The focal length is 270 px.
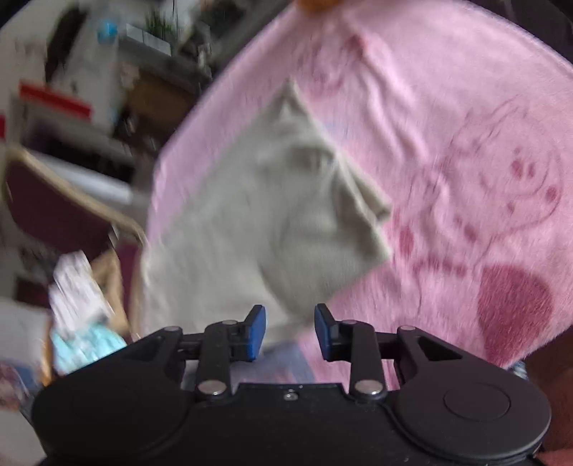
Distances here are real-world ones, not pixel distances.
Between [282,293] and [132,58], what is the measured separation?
2459mm

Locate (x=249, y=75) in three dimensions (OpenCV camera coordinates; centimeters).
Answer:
(-7.8, -32.0, 41.8)

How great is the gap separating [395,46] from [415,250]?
217mm

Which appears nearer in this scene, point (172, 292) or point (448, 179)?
point (448, 179)

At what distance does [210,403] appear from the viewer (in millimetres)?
50

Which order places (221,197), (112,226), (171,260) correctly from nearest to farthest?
(221,197) → (171,260) → (112,226)

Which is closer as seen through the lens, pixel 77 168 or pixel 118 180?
pixel 77 168

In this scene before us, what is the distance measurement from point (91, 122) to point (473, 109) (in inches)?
127.76

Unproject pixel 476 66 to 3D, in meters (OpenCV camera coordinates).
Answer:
(0.153, -0.150, 0.141)

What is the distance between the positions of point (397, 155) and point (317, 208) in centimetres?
8.0

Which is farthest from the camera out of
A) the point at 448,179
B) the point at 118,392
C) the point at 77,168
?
the point at 77,168

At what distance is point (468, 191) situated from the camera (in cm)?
14.2

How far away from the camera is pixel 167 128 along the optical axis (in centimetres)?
211.9

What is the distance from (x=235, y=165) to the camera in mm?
348

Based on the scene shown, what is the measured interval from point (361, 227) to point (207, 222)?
24.0cm

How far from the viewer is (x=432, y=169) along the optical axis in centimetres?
16.3

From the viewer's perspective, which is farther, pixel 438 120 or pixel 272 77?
pixel 272 77

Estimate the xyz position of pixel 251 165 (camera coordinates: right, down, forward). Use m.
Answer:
(-0.049, -0.102, 0.316)

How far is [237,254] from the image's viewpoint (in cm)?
29.1

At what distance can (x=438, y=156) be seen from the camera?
0.161 m

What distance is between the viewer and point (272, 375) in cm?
21.3

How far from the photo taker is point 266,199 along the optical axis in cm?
27.7

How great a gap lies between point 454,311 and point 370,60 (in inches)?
9.96
